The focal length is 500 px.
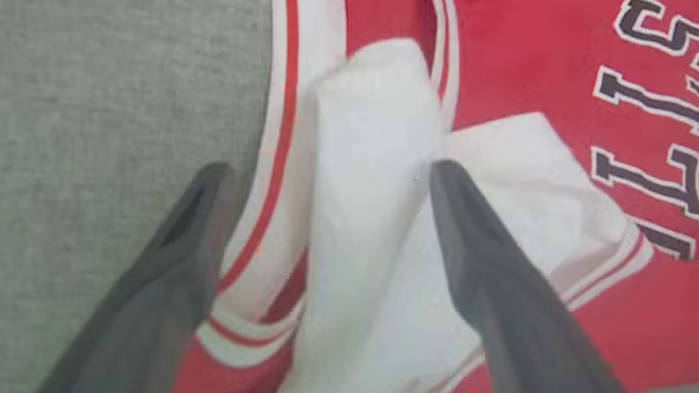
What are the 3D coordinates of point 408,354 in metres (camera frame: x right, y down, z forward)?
(0.016, 0.042, 0.140)

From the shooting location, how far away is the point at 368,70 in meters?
0.143

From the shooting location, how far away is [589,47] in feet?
0.626

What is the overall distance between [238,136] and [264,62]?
24mm

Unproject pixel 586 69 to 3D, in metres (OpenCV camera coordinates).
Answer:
(0.092, -0.050, 0.190)

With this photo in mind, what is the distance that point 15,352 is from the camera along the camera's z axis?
0.127 meters

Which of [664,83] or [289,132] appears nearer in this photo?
[289,132]

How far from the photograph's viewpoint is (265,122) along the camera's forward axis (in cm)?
14.9

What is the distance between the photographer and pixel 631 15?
0.654 feet

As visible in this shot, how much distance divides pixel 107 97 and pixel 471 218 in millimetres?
103

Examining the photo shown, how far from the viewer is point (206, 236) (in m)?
0.089

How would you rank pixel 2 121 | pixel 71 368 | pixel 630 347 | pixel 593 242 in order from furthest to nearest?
1. pixel 630 347
2. pixel 593 242
3. pixel 2 121
4. pixel 71 368

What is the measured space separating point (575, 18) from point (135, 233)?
0.175 metres

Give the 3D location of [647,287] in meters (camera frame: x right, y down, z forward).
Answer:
(0.108, 0.033, 0.184)

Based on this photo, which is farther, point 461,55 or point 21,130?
point 461,55

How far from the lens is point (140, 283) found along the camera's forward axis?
0.254 ft

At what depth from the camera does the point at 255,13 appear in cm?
14.9

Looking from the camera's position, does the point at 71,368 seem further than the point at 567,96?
No

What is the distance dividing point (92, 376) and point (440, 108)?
4.91 inches

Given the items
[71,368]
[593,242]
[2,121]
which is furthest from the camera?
[593,242]

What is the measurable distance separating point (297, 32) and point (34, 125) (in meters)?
0.077

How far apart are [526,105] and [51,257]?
0.158 meters

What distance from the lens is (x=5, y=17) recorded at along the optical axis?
0.411 feet
